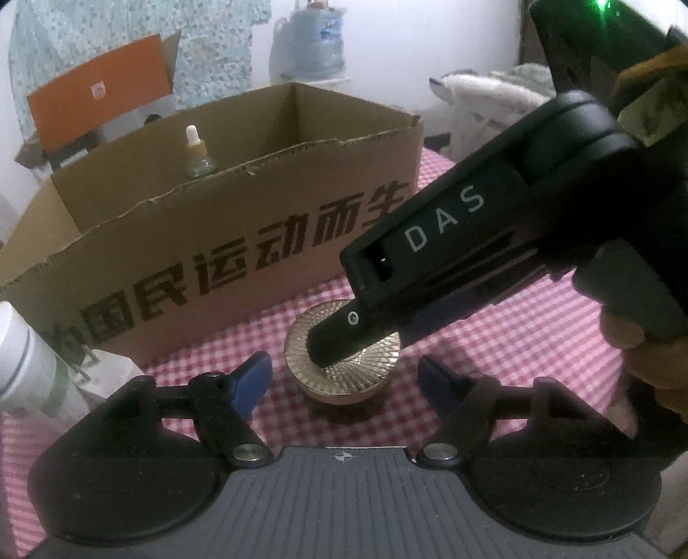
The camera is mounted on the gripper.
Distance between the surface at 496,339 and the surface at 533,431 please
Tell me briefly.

About 15.0 centimeters.

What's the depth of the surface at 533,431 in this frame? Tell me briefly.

6.3 centimeters, roughly.

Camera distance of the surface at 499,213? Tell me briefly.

That's 6.0 centimeters.

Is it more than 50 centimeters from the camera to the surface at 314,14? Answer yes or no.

yes

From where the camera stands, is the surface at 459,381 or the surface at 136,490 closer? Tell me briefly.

The surface at 136,490 is nearer.

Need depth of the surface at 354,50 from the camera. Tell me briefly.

Approximately 152.5 centimeters.

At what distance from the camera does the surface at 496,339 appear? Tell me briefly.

It's about 20.1 centimeters away.

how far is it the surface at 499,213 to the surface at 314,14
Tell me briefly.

approx 165.5 centimeters

